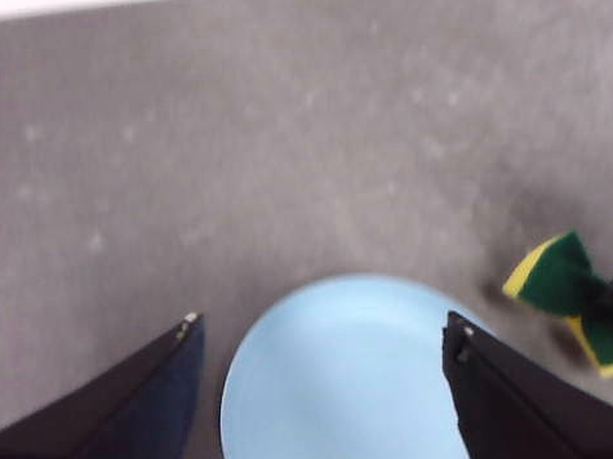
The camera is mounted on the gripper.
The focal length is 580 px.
<question>Say whether point (609, 446) is located less than 100 mm from the camera that shot this.</question>
<answer>yep</answer>
<question>From the camera, how far is point (127, 107)?</question>
<answer>The photo places point (127, 107) at a depth of 573 mm.</answer>
<question>Can you estimate how far point (454, 346) is from point (165, 70)?</question>
<answer>The segment joining point (165, 70) and point (454, 346) has a length of 556 mm.</answer>
<question>I'd like the distance from the camera to point (436, 210).</question>
<answer>The camera depth at point (436, 210) is 526 mm.</answer>
<question>Is the camera closer to point (244, 422) than to point (294, 58)?</question>
<answer>yep</answer>
<question>Tell me the distance from the viewpoint to point (454, 346).</question>
<answer>Measured from the camera, point (454, 346) is 126 mm away.</answer>
